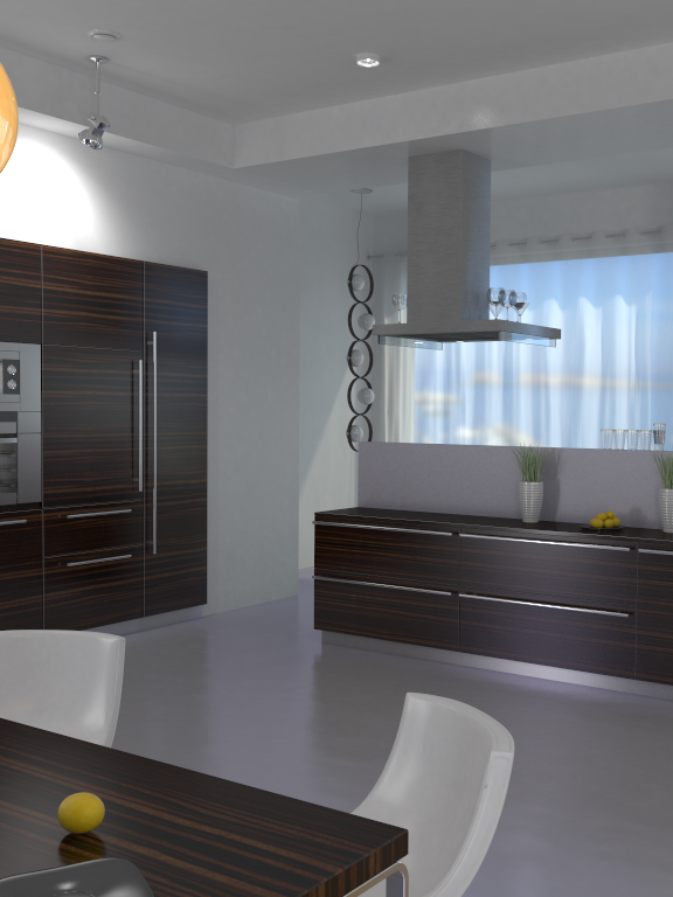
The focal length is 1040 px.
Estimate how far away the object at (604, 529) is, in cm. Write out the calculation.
Edge pixels: (580, 528), (623, 531)
Actual span ≈ 24.5 cm
Span in the image = √((623 - 580)² + (531 - 528)²) = 43 px
Depth = focal length × actual span / span in the image = 1040 × 24.5 / 43 = 592.6 cm
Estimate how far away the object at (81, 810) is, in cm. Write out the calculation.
Edge pixels: (57, 812), (104, 812)
Actual span ≈ 8.3 cm
Span in the image = 104 - 57 = 47 px
Depth = focal length × actual span / span in the image = 1040 × 8.3 / 47 = 183.7 cm
